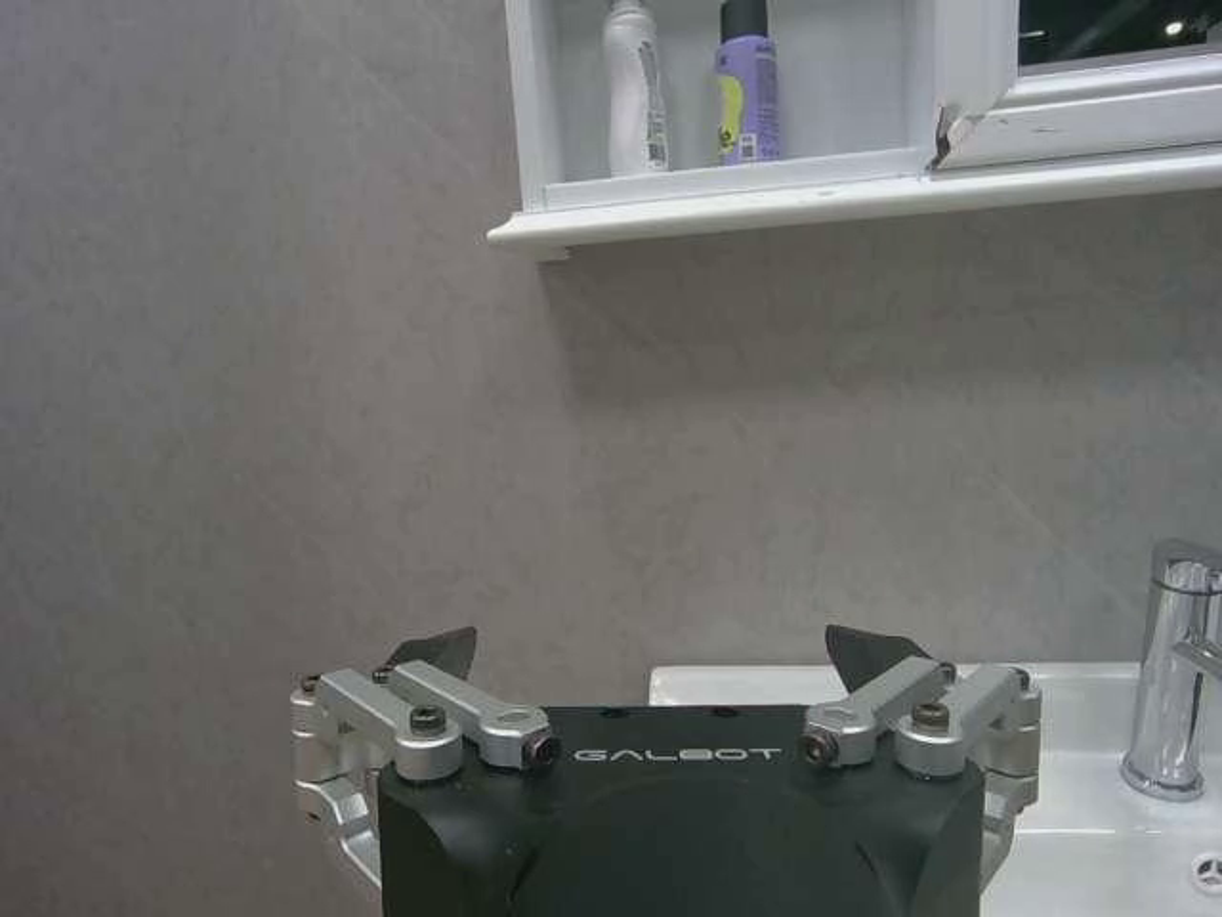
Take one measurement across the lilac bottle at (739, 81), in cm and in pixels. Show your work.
True span ≈ 3.9 cm
Endpoints: (719, 82), (776, 80)
Span in the image = √((776 - 719)² + (82 - 80)²) = 57 px
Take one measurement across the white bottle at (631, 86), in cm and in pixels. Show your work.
True span ≈ 3.4 cm
Endpoints: (610, 88), (659, 85)
Span in the image = √((659 - 610)² + (88 - 85)²) = 49 px
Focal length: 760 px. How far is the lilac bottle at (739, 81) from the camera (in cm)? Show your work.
Depth = focal length × true span / span in the image = 760 × 3.9 / 57 = 52.0 cm
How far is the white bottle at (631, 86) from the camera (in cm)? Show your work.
Depth = focal length × true span / span in the image = 760 × 3.4 / 49 = 52.7 cm
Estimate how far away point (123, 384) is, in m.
0.677
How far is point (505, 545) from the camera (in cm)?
65.5
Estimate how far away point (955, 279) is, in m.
0.570
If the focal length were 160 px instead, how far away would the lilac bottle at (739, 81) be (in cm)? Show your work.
Depth = focal length × true span / span in the image = 160 × 3.9 / 57 = 10.9 cm
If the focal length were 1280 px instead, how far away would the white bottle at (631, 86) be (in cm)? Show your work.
Depth = focal length × true span / span in the image = 1280 × 3.4 / 49 = 88.8 cm
